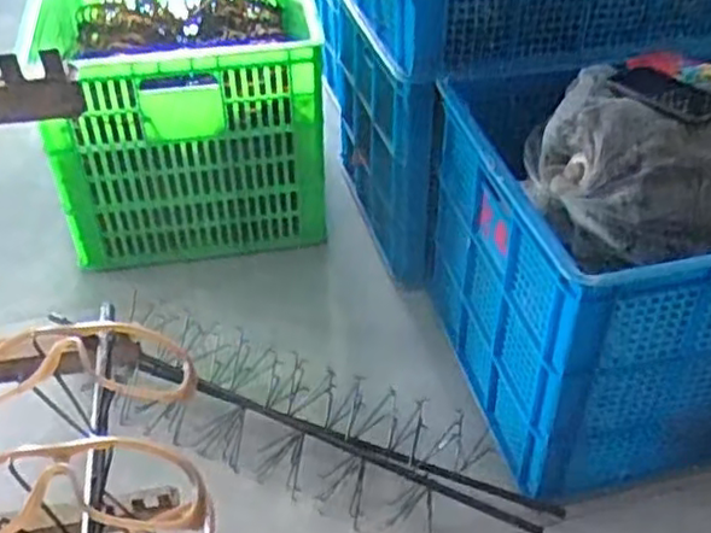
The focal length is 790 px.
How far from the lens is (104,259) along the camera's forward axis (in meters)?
1.434

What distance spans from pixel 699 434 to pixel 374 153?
68.4cm

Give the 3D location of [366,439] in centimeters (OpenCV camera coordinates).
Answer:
(1.5, 23.8, 108.6)

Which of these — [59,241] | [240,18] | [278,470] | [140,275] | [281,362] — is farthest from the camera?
[240,18]

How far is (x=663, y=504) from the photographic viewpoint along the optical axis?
1000 mm

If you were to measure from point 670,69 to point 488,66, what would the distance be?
10.29 inches

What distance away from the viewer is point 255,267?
4.664 ft

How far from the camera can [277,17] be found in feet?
6.423

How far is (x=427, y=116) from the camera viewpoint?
3.892 ft

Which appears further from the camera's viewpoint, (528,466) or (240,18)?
(240,18)

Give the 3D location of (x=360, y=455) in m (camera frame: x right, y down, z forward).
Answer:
(0.006, 0.242, 1.015)

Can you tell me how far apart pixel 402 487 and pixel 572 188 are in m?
0.423

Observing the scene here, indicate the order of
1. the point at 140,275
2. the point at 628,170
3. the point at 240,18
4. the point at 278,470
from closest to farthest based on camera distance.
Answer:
the point at 628,170 → the point at 278,470 → the point at 140,275 → the point at 240,18

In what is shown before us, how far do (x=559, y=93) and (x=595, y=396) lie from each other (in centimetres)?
56.3

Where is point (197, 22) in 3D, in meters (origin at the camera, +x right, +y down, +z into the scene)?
(-0.369, -0.570, 1.855)

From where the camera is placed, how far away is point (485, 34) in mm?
1158

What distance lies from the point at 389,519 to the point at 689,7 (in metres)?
0.858

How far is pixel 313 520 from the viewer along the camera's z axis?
0.983m

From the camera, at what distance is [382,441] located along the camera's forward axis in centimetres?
107.7

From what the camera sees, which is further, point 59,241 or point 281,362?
point 59,241

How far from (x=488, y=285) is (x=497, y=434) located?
0.646 ft

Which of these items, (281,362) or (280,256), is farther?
(280,256)

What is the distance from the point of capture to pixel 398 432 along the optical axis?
3.527 feet
